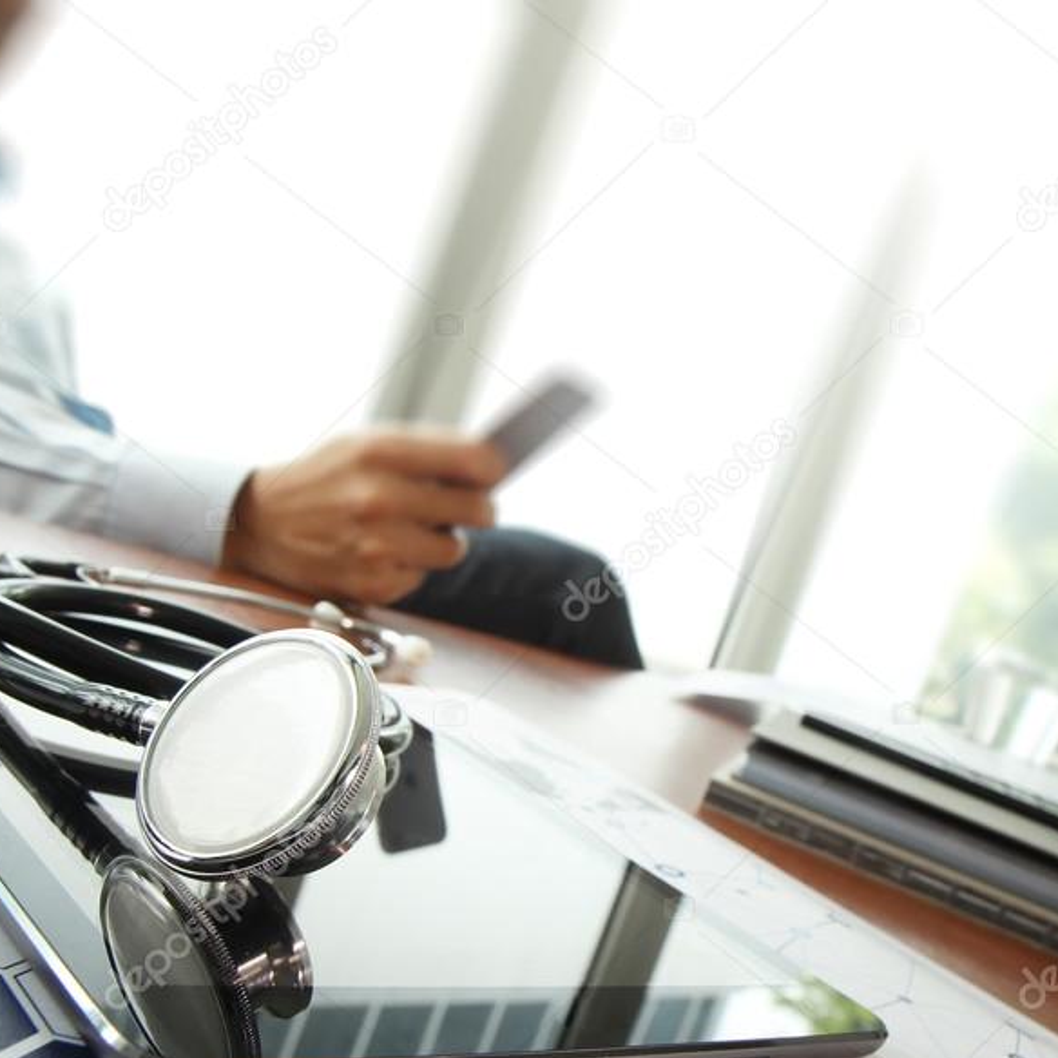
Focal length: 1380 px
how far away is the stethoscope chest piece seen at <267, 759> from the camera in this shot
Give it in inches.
Around 9.8 inches.

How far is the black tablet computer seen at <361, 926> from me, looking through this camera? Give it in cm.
Around 24.0 centimetres.

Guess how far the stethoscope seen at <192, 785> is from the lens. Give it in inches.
Around 9.6 inches.

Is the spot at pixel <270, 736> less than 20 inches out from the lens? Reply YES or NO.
YES.

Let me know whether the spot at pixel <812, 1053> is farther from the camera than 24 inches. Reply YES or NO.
NO.

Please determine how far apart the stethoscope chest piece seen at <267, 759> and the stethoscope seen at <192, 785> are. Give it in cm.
Around 1.3 centimetres.

